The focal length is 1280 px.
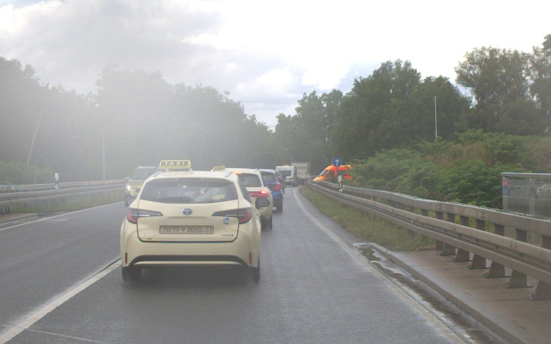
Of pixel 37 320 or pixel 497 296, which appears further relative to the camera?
pixel 497 296

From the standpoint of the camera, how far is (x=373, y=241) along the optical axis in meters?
25.8

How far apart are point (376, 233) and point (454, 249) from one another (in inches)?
325

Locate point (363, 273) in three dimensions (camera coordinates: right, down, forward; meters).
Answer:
(1.25, 1.43, 18.19)

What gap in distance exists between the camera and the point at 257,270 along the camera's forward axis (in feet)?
50.5

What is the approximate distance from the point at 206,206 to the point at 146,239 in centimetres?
82

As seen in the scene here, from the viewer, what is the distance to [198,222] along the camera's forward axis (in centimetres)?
1517

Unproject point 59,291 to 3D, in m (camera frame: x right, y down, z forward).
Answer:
(-2.53, 1.39, 14.94)

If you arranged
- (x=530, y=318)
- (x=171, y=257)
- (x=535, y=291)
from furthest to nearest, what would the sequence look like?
(x=171, y=257), (x=535, y=291), (x=530, y=318)

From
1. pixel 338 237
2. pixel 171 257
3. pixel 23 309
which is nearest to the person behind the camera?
pixel 23 309

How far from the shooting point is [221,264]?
15.2 metres

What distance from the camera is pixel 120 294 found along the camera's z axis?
48.6 ft

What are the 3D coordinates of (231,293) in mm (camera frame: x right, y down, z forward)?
(-519, 1438, 15166)

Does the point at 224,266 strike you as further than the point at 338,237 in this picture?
No

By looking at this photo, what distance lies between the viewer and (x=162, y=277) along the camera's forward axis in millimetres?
15613

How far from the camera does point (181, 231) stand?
15.3 metres

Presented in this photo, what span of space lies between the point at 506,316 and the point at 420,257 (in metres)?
7.59

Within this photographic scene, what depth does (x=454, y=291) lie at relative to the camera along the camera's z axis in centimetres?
1476

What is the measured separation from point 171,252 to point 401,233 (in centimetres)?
1197

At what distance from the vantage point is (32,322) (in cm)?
1180

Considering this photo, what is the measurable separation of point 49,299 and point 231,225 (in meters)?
2.41

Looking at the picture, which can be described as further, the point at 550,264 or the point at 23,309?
the point at 23,309

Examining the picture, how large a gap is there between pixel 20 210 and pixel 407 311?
25.2 m
